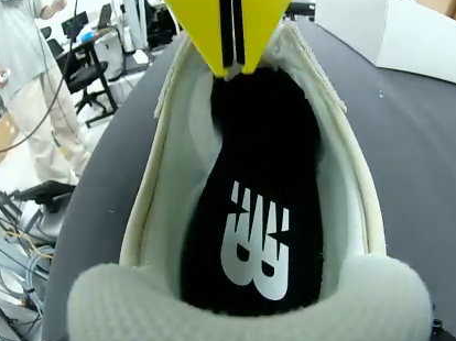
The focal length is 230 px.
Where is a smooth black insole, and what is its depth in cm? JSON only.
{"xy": [252, 251], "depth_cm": 9.8}
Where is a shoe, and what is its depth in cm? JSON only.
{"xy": [262, 205], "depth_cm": 11.2}
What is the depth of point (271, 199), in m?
0.11
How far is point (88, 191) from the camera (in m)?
0.17
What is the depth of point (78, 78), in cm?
134.5
